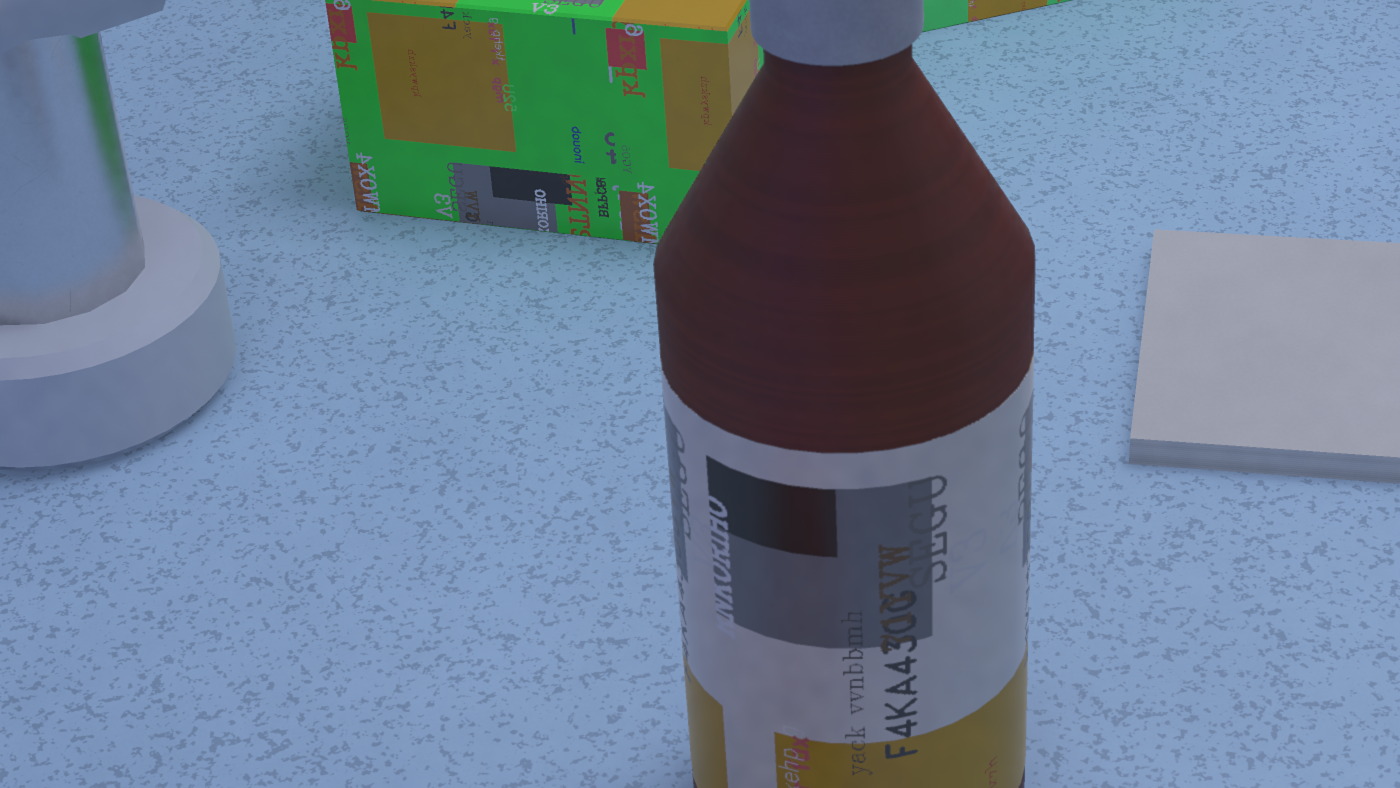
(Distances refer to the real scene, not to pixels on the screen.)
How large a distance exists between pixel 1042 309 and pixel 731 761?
0.231 metres

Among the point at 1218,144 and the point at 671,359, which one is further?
the point at 1218,144

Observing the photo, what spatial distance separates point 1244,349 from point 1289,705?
129 mm

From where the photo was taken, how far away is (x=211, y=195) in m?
0.786

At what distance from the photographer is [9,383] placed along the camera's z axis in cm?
65.3

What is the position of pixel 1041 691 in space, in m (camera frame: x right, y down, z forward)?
(0.076, 0.066, 0.582)

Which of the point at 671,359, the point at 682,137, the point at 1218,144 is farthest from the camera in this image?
the point at 1218,144

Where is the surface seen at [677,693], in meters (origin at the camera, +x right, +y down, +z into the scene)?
(-0.005, 0.068, 0.588)

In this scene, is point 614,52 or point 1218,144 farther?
point 1218,144

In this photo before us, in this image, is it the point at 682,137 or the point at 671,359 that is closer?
the point at 671,359

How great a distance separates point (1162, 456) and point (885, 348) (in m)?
0.215

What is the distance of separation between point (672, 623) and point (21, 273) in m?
0.191

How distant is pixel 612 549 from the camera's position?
0.633 meters

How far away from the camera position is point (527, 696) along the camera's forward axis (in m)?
0.590

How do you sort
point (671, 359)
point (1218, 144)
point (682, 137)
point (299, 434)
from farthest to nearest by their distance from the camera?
point (1218, 144)
point (682, 137)
point (299, 434)
point (671, 359)

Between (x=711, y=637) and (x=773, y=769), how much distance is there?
3.0 centimetres

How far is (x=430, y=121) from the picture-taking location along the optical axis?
747 millimetres

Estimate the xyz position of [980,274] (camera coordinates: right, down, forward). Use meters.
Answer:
(0.049, -0.021, 0.457)

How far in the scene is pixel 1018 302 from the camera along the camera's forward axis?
464mm

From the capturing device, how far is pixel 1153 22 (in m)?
0.845

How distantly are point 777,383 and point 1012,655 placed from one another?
89 millimetres

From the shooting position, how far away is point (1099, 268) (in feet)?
2.379

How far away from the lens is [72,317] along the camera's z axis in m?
0.668
